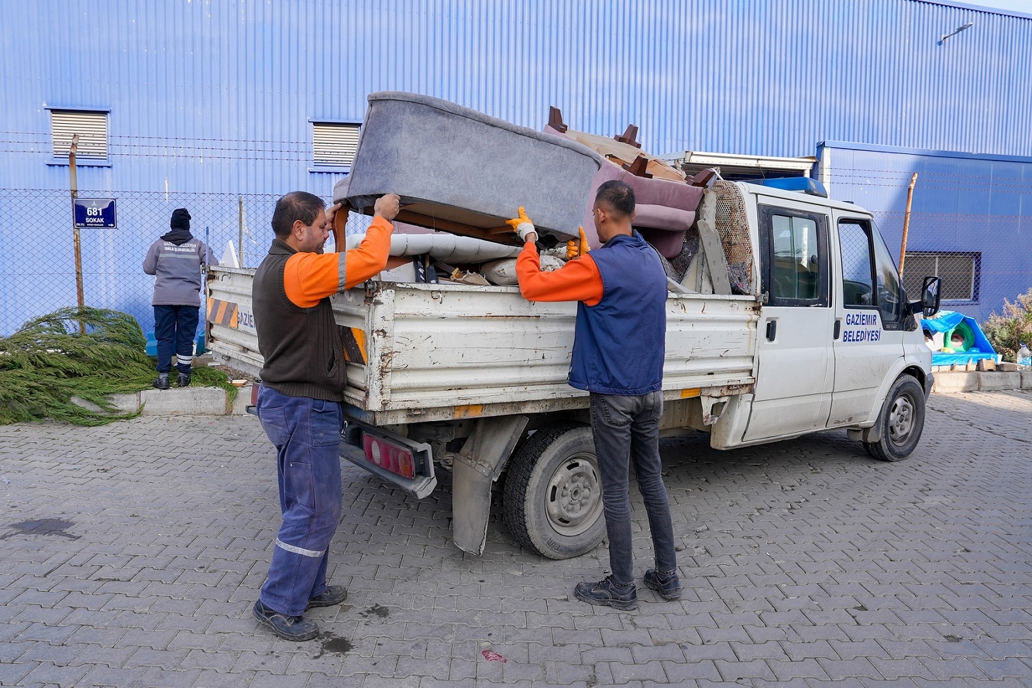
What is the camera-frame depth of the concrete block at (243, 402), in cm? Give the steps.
Edges: (242, 386), (241, 414)
Real size across the line of sight ≈ 29.8 cm
Size in the image = √((242 - 241)² + (414 - 386)²) = 28 px
Focal length ≈ 690 px
Depth = focal length × real size / size in the image = 690 × 29.8 / 28 = 734.4 cm
